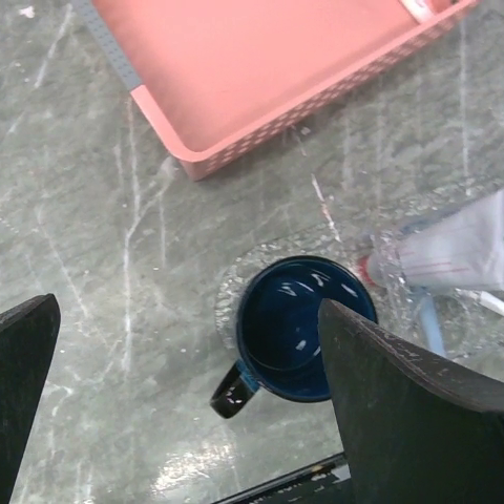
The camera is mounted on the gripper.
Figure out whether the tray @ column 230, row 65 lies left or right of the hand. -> Confirmed: right.
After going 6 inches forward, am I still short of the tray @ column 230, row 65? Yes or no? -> Yes
